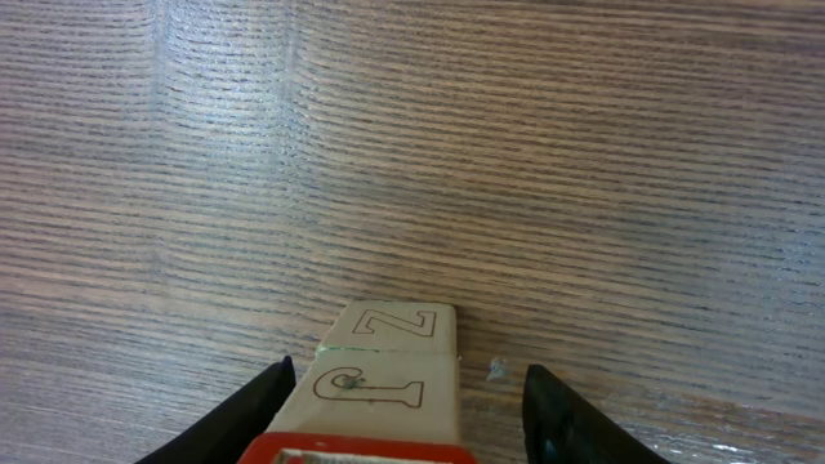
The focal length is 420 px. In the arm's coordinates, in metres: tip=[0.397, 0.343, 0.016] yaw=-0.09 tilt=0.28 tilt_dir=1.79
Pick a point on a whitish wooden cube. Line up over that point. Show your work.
Whitish wooden cube: pixel (382, 326)
Spot straight below the gripper: (416, 337)
Gap right in the picture ≈ -0.006 m
Gap up in the picture ≈ 0.012 m
Picture right, in the arm's axes = (cos(yaw), sin(yaw)) = (cos(-0.09), sin(-0.09)) = (0.996, -0.090)
Picture up, in the arm's axes = (-sin(yaw), cos(yaw)) = (0.090, 0.996)
Move = gap right · picture right + gap up · picture up = -0.006 · (0.996, -0.090) + 0.012 · (0.090, 0.996) = (-0.005, 0.012) m
Target = tip + move = (0.397, 0.343) + (-0.005, 0.012) = (0.392, 0.355) m
Length of the move = √((-0.005)² + 0.012²) = 0.013 m
Lined up already (within 0.02 m)? 0.013 < 0.02, so yes
